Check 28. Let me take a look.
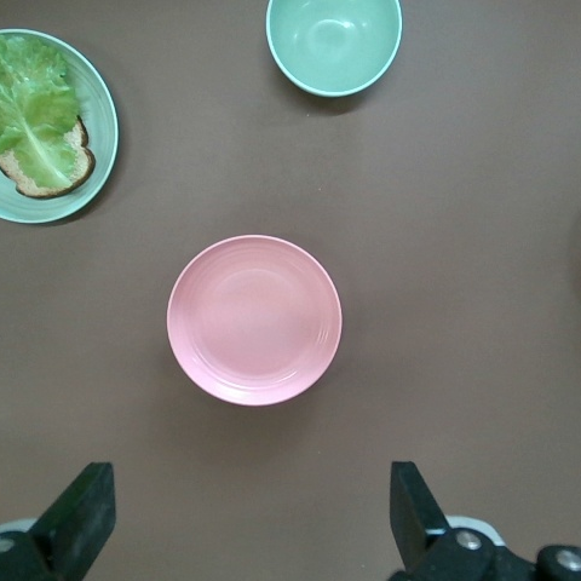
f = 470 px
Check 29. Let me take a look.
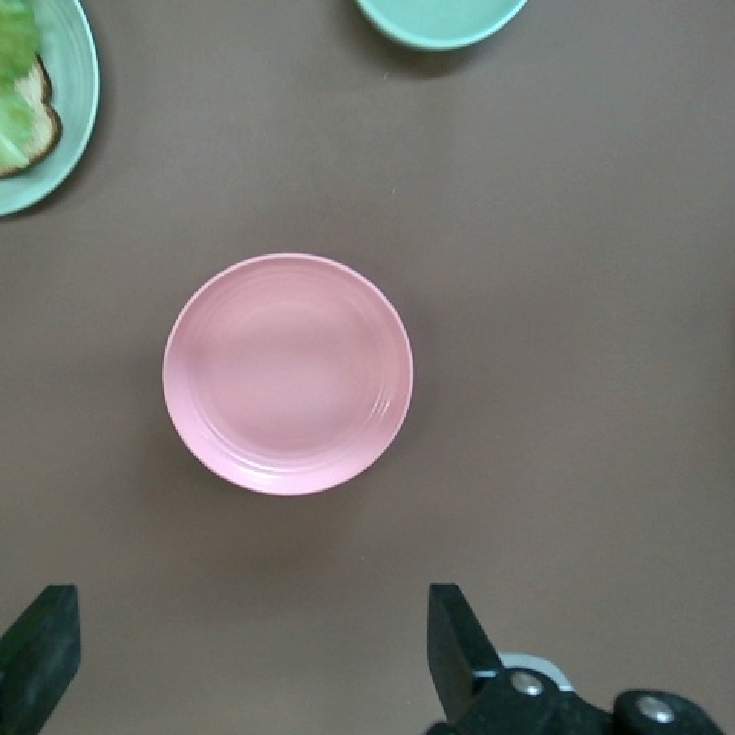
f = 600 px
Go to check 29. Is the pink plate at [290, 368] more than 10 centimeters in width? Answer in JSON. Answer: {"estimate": true}
